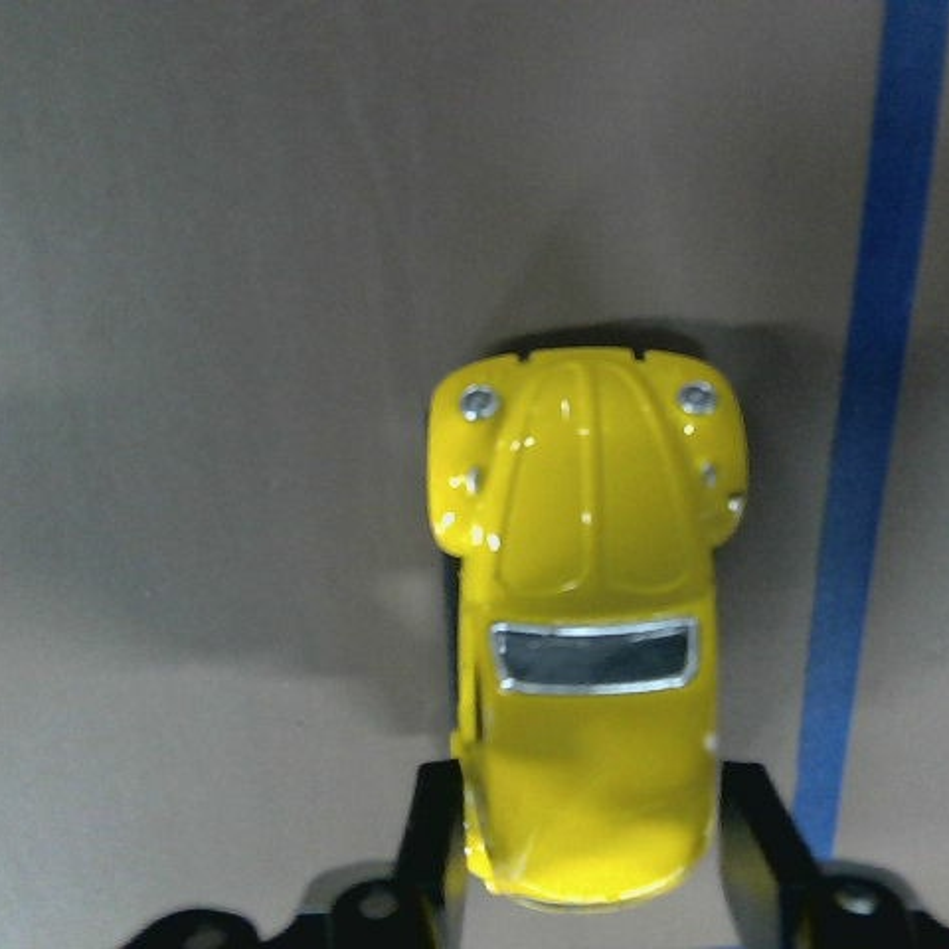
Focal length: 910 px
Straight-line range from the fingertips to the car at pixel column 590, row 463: 65 mm.
